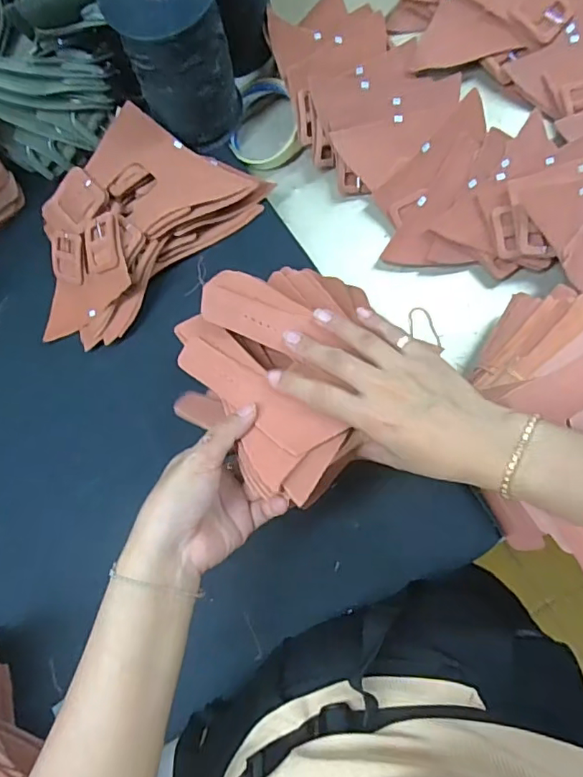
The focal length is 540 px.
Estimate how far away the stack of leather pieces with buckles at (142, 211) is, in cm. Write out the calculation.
Edges: (196, 153), (43, 341)
Real span ≈ 25.0 cm
Span in pixels = √((196 − 43)² + (341 − 153)²) = 242 px
Distance = focal length × real span / span in pixels = 540 × 25.0 / 242 = 55.8 cm
